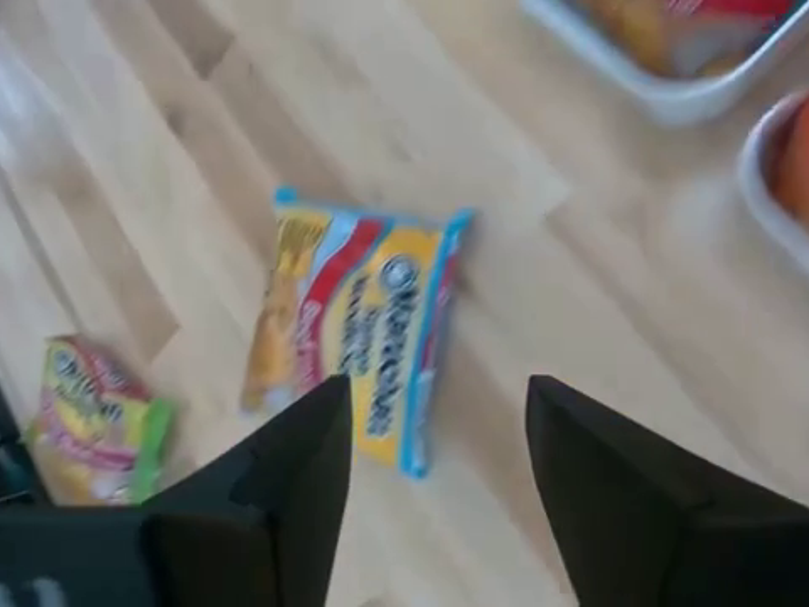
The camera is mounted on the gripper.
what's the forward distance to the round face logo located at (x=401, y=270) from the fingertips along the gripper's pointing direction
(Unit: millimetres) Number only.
173
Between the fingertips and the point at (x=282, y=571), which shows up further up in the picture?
The fingertips
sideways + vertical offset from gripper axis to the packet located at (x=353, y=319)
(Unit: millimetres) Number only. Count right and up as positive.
(-31, -51)
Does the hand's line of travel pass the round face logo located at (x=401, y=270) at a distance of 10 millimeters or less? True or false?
False
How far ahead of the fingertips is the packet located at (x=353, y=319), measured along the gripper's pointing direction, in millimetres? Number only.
171
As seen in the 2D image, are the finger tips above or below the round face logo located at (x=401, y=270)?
Below
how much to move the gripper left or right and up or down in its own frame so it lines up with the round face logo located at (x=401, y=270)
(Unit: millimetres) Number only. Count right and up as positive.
(-6, -25)
